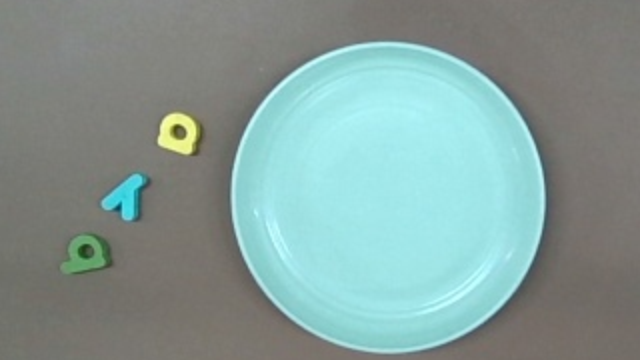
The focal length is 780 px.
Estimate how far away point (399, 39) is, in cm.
49.5
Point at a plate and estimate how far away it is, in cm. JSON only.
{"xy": [389, 193], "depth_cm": 50.8}
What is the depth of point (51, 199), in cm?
52.8
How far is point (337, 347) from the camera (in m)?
0.535
